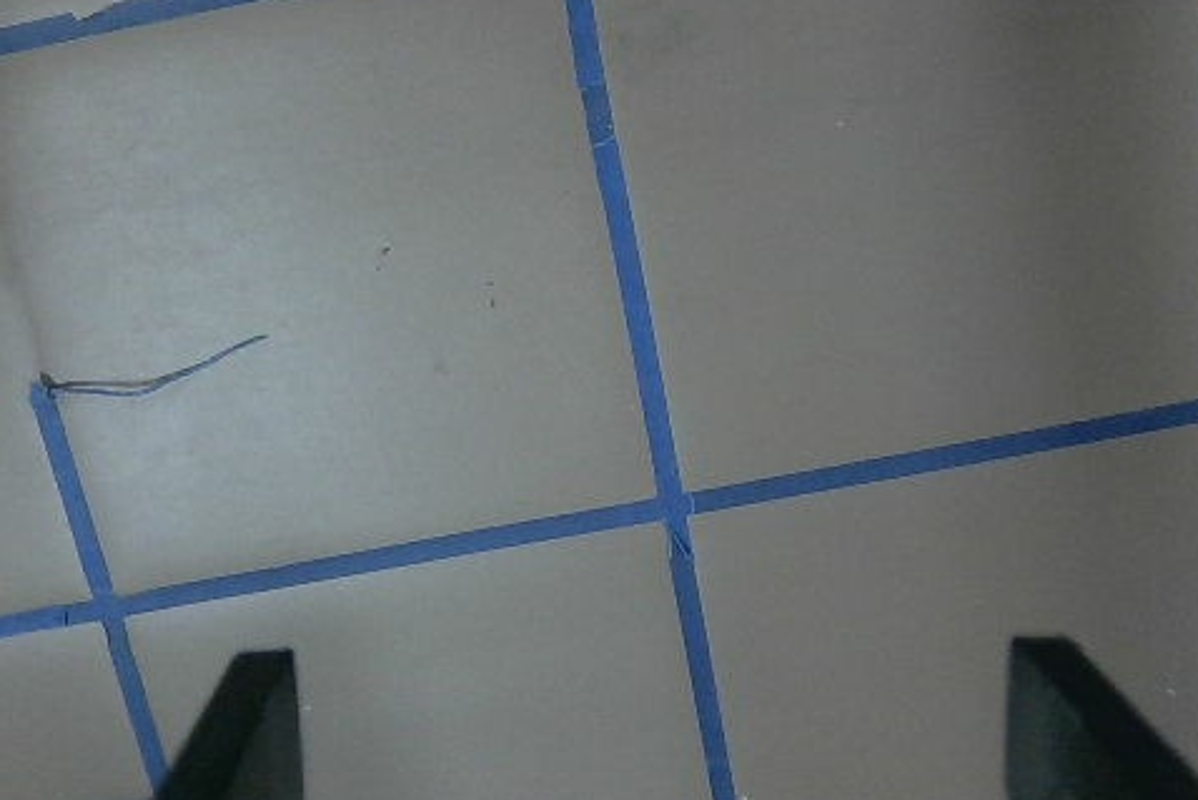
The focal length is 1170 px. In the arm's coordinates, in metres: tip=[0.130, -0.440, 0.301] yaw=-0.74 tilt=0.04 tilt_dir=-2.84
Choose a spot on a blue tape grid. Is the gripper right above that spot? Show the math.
Blue tape grid: pixel (622, 226)
Spot straight below the gripper: (608, 279)
Offset right in the image ≈ 0.006 m
Offset up in the image ≈ 0.022 m
Image right, in the arm's axes = (cos(yaw), sin(yaw)) = (cos(-0.74), sin(-0.74)) = (0.738, -0.674)
Image up, in the arm's axes = (-sin(yaw), cos(yaw)) = (0.674, 0.738)
Move = offset right × image right + offset up × image up = 0.006 × (0.738, -0.674) + 0.022 × (0.674, 0.738) = (0.019, 0.012) m
Goal = tip + move = (0.130, -0.440) + (0.019, 0.012) = (0.149, -0.428) m
Distance to move = √(0.019² + 0.012²) = 0.022 m
Lined up (within 0.02 m)? 0.022 ≥ 0.02, so no
